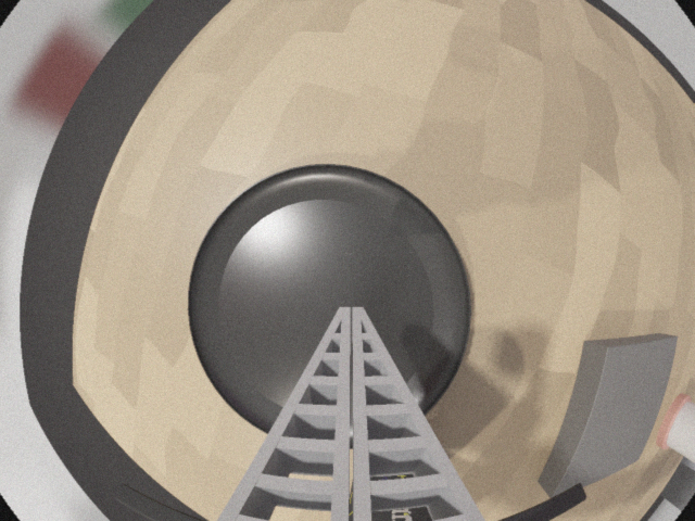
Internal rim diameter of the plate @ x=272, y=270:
21.0 cm
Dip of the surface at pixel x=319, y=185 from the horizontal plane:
24°
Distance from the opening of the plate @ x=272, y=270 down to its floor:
1.4 cm
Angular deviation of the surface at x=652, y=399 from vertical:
90°
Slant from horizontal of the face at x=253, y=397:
21°
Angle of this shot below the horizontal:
81°
